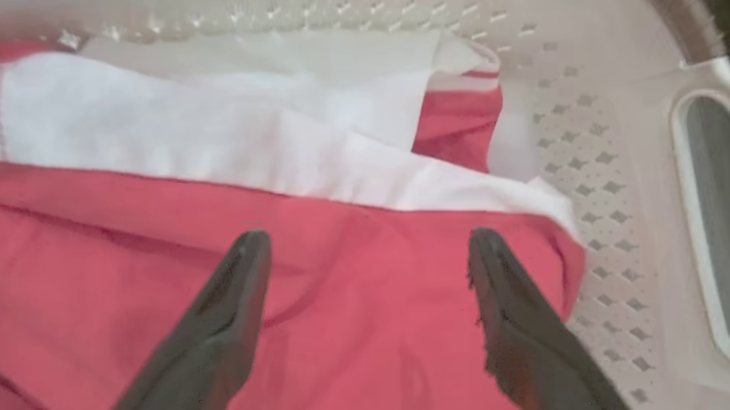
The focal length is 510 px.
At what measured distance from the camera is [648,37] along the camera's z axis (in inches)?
6.59

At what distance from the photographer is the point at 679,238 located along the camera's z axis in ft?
0.622

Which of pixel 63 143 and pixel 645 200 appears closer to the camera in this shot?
pixel 63 143

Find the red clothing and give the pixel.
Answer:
(368,385)

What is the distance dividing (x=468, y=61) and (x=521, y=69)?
0.080 feet

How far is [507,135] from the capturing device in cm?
23.6

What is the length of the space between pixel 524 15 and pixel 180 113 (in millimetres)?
129

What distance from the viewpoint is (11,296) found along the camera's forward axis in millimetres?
162

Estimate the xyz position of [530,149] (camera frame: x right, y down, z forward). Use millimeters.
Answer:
(78, -27, 235)

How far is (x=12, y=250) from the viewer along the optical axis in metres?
0.163

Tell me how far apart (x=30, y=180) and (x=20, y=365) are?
5.8cm

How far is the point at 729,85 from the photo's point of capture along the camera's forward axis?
0.152 meters

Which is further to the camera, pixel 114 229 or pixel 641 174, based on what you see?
pixel 641 174

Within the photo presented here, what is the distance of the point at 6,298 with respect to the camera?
16.1 cm

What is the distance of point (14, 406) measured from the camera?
16.8cm

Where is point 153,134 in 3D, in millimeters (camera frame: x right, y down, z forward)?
(-71, -24, 171)

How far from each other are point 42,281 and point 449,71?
165 millimetres
